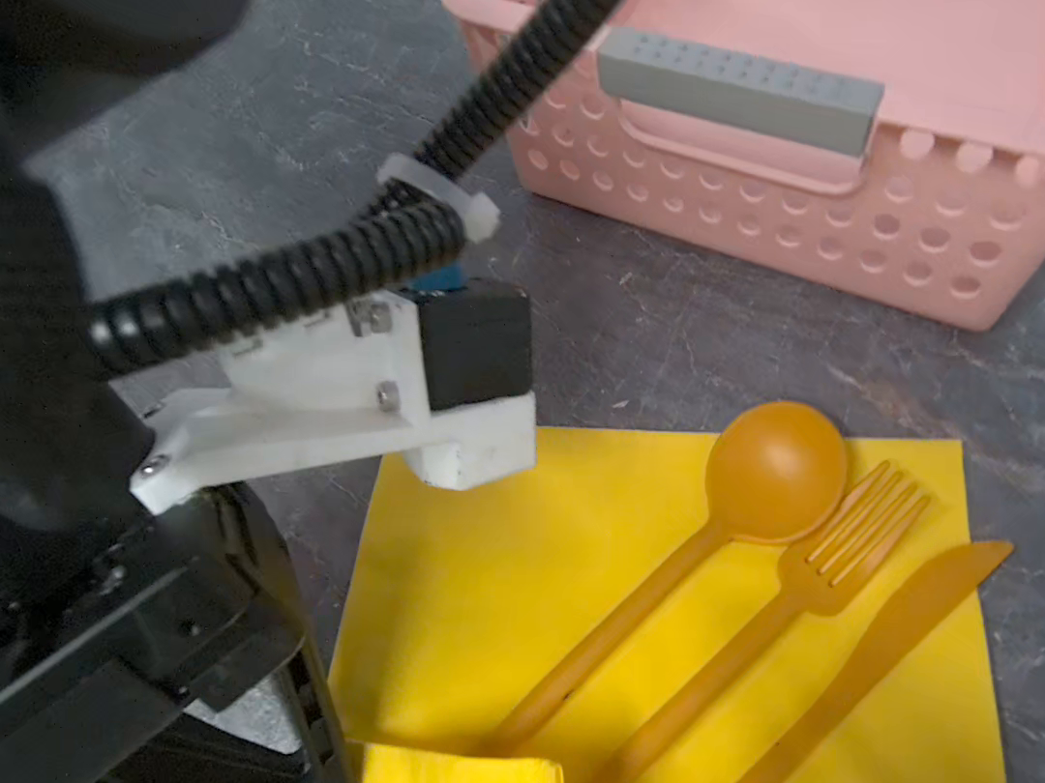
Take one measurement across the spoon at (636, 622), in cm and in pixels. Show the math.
Actual span: about 13.1 cm
Edges: (525, 742), (826, 419)
Span in the image = sqrt((826 - 525)^2 + (742 - 419)^2) = 442 px
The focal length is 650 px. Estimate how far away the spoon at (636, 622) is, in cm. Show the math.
Distance = focal length * actual span / span in the image = 650 * 13.1 / 442 = 19.3 cm
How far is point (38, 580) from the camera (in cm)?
11.7
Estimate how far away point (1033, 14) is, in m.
0.282
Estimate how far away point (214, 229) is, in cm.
29.9
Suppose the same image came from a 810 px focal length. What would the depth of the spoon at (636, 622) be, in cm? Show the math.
Distance = focal length * actual span / span in the image = 810 * 13.1 / 442 = 24.0 cm
